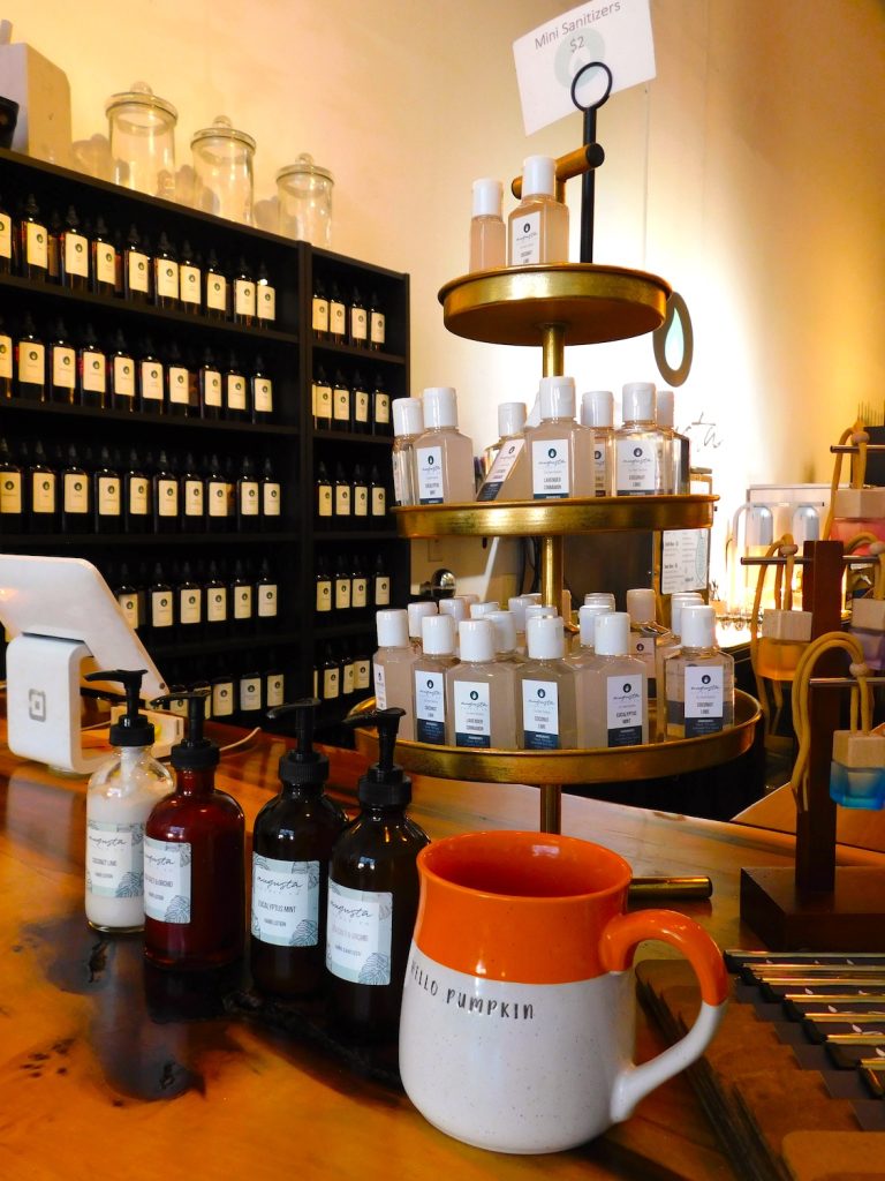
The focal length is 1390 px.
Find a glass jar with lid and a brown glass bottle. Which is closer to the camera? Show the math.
Glass jar with lid: at (143, 140), depth: about 207.9 cm
Brown glass bottle: at (294, 869), depth: about 79.0 cm
Compare the depths: 79.0 < 207.9
Closer to the camera: brown glass bottle
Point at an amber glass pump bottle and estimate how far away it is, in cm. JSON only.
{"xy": [373, 896], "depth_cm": 74.6}
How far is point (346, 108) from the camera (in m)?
2.593
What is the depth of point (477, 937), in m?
0.668
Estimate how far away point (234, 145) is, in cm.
221.2
